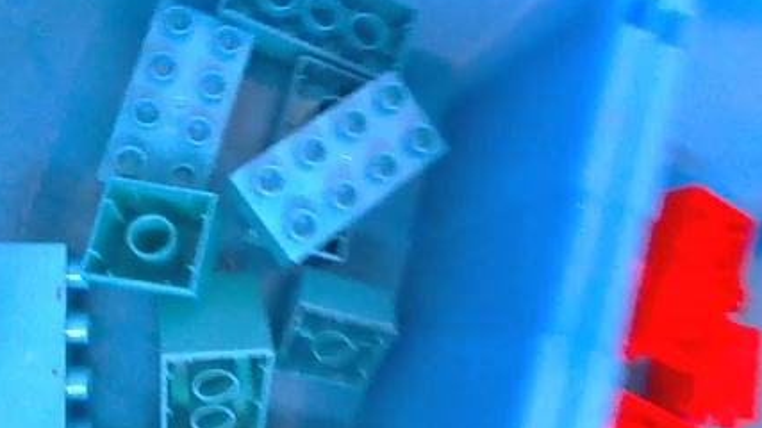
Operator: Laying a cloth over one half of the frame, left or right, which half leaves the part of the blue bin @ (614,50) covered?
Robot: Right
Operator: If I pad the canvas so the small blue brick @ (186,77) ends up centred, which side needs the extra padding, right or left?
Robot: Left
